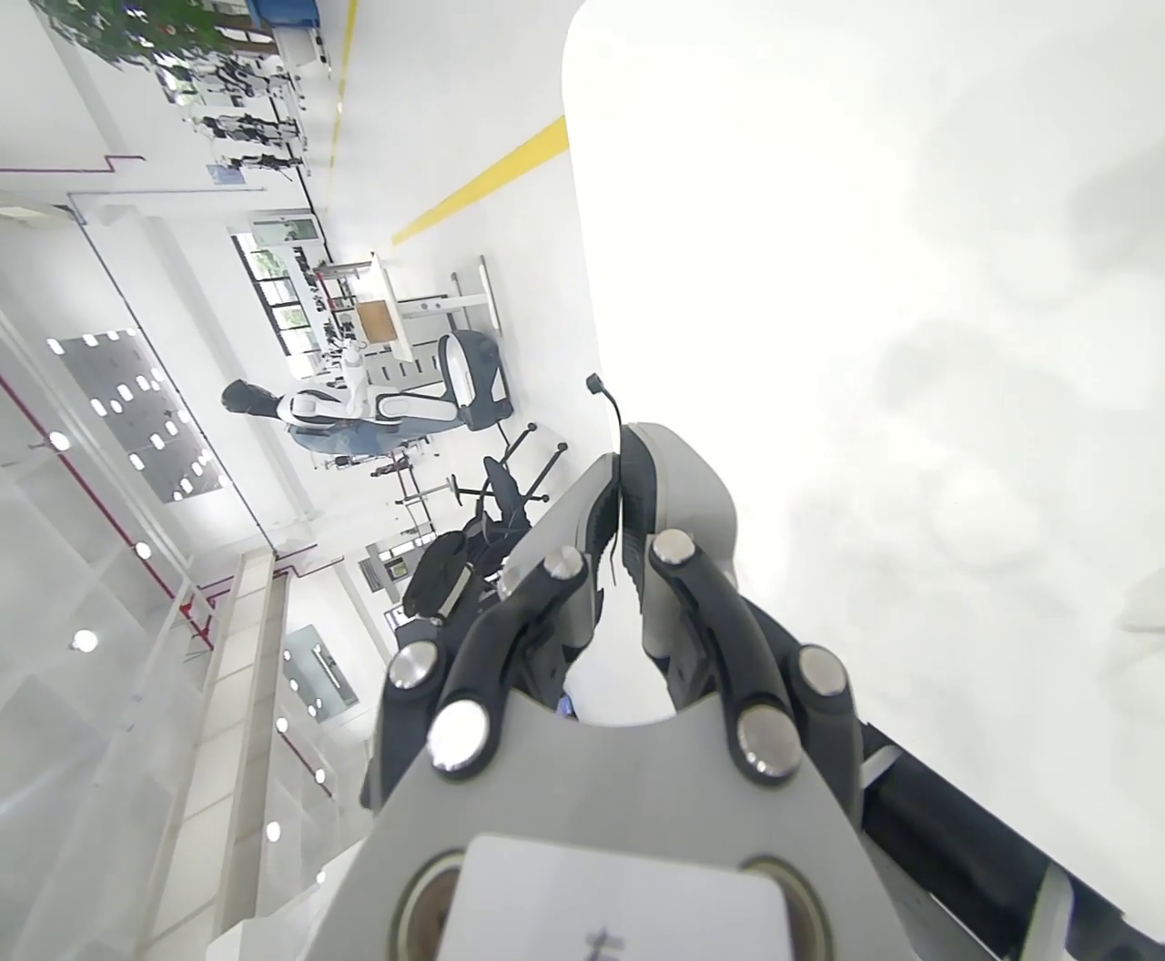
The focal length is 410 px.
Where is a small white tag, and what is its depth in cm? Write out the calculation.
Location: (528, 899)
Opposite edges: (454, 898), (783, 898)
Size in the image = 783 − 454 = 329 px
True size ≈ 3.5 cm
Depth = focal length × true size ÷ size in the image = 410 × 3.5 ÷ 329 = 4.4 cm
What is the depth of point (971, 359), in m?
0.207
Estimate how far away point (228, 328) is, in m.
5.184
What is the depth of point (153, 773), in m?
3.766
